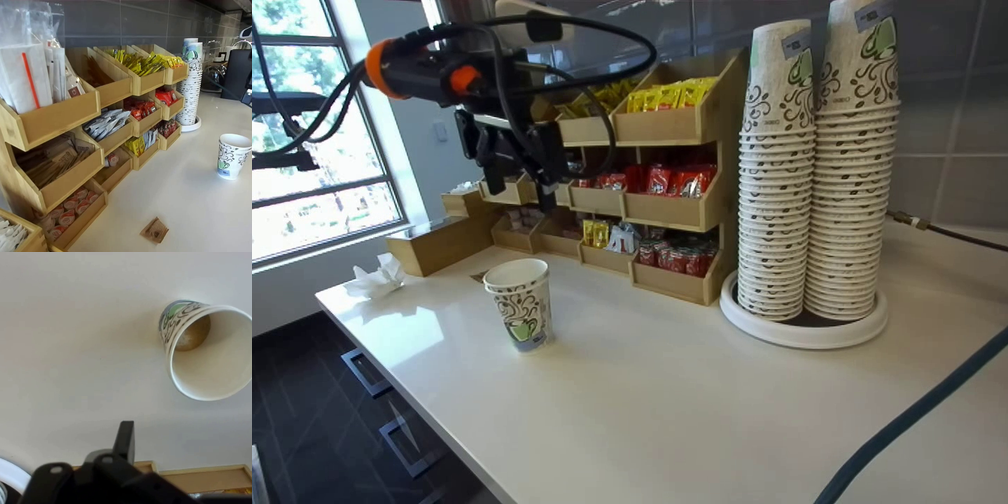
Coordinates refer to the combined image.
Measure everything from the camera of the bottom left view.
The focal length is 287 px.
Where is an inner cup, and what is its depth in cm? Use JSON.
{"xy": [227, 354], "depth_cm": 31.1}
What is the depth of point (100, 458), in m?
0.12
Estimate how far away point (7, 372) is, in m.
0.35
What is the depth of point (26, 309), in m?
0.32
